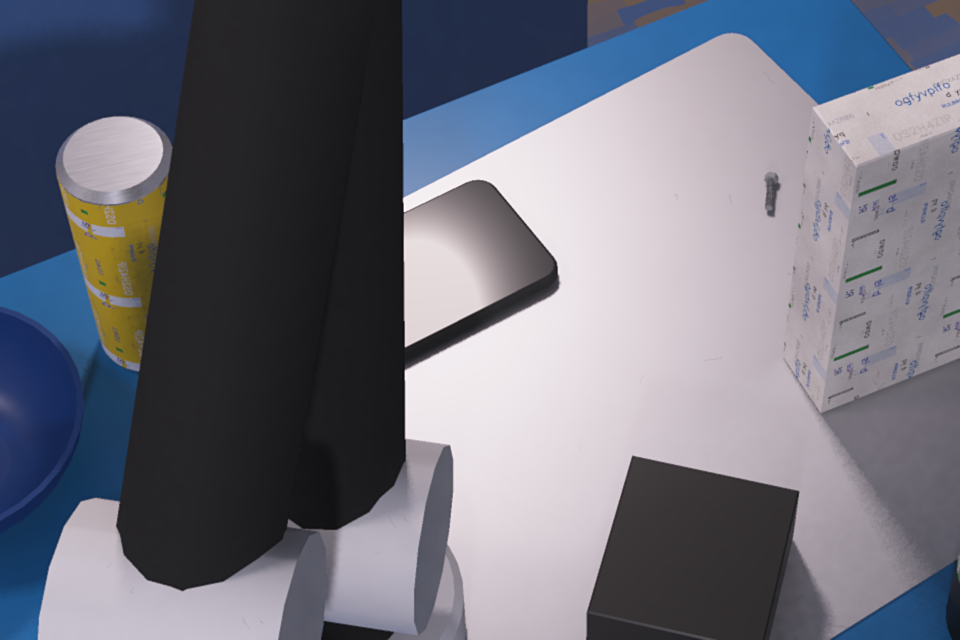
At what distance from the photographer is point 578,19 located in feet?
5.562

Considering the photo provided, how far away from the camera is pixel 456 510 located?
1.084 metres

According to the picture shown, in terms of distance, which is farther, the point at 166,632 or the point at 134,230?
the point at 134,230

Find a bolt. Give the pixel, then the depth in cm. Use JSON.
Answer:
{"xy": [771, 183], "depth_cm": 119.4}

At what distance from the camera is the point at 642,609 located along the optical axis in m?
1.002

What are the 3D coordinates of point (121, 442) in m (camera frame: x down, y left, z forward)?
(0.059, 0.171, 1.114)

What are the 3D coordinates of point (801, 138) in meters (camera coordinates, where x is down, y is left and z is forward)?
(-0.095, -0.168, 1.218)

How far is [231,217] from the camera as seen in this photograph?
784 mm

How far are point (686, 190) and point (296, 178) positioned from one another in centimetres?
44.9

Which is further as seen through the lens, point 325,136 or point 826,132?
point 826,132

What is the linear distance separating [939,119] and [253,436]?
1.138 feet

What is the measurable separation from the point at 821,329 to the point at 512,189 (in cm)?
20.5

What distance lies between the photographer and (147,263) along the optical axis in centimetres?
107.0

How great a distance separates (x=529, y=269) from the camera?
1.160 meters

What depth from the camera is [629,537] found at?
3.360 feet

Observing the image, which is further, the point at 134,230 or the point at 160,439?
the point at 134,230

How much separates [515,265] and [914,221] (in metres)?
0.224

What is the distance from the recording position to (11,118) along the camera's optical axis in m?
1.503
